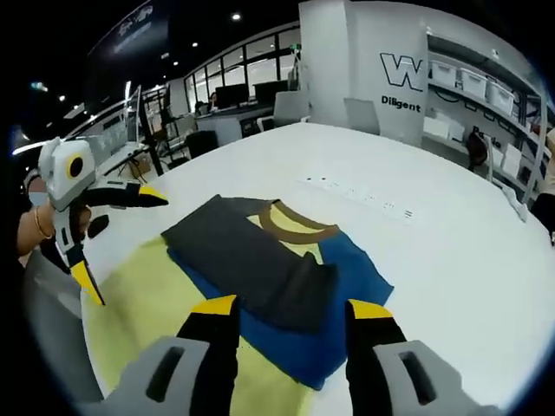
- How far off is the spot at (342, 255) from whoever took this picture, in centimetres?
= 23.2
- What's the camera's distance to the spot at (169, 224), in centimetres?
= 31.7
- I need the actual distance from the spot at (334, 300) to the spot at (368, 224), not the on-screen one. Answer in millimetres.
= 153
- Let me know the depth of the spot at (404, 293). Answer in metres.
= 0.181
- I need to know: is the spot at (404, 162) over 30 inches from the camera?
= No.
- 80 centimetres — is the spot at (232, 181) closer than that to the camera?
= Yes.
